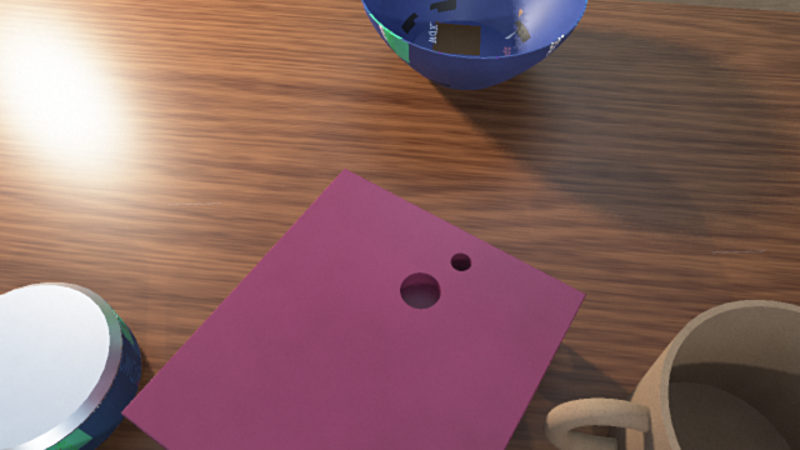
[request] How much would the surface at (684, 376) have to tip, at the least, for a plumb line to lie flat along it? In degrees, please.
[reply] 5
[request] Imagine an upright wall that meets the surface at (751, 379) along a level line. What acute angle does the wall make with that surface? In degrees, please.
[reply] 3
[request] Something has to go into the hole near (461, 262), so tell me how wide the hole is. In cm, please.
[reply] 1.0
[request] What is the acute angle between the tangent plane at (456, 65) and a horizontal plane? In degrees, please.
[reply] 69
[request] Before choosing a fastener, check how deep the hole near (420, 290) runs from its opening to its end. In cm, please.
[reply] 1.0
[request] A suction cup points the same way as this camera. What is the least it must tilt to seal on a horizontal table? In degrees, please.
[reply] 35
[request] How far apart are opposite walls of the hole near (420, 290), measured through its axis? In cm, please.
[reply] 1.9
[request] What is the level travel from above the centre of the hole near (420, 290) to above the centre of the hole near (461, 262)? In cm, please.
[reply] 2.5
